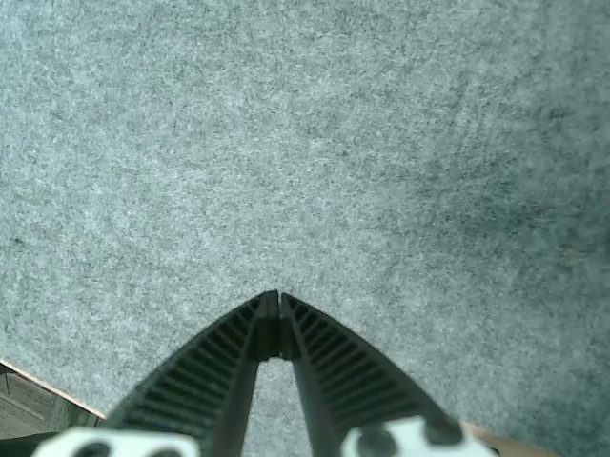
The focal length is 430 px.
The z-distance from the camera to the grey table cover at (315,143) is 8.8 inches.
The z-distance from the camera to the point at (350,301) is 8.8 inches.
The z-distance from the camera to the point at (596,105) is 7.6 inches.
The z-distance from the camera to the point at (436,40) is 8.1 inches.
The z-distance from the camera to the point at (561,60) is 7.7 inches.
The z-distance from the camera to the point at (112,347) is 10.1 inches.
